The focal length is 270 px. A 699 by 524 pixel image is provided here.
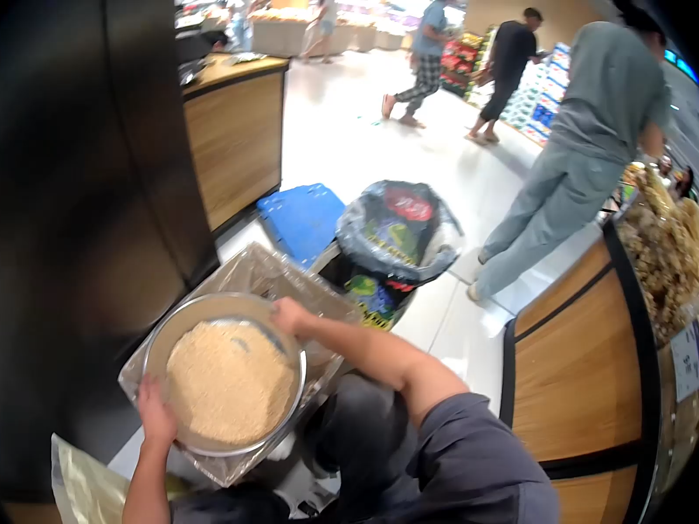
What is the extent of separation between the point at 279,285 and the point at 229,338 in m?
0.20

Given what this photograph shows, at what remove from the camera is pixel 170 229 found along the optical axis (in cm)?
43.0

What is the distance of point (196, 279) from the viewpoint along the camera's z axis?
573mm

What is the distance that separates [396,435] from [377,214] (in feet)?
1.65

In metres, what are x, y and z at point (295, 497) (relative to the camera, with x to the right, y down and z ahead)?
(-0.143, 0.718, 0.564)

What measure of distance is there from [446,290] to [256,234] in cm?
91.2

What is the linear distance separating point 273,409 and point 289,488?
1.323 ft

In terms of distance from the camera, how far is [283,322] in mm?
521

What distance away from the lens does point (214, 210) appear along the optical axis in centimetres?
94.5

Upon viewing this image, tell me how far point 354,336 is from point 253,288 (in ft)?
1.37

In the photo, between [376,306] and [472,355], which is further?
[472,355]

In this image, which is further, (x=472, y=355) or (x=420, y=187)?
(x=472, y=355)

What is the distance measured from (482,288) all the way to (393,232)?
688mm

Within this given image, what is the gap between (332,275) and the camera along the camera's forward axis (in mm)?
705

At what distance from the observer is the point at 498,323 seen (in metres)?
1.10

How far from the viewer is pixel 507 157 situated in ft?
8.87

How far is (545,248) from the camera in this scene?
2.785ft

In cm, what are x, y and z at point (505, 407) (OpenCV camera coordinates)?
(67.9, 61.2, 87.3)

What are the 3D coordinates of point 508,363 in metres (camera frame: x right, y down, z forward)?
(0.734, 0.456, 0.998)

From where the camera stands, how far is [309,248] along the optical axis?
106.3cm
